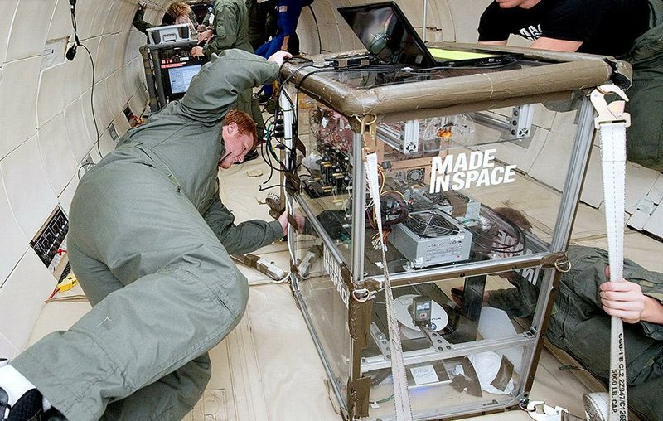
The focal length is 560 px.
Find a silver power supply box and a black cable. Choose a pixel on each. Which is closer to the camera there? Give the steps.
Silver power supply box: pixel (431, 239), depth: about 116.6 cm
Black cable: pixel (92, 99), depth: about 248.4 cm
Compare the depths: 116.6 < 248.4
Answer: silver power supply box
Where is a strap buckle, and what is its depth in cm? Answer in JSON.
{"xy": [611, 108], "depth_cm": 100.1}
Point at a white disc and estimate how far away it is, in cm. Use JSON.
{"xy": [407, 316], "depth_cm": 131.2}
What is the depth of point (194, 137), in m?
1.274
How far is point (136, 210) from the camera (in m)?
1.021
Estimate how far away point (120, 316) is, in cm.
86.0
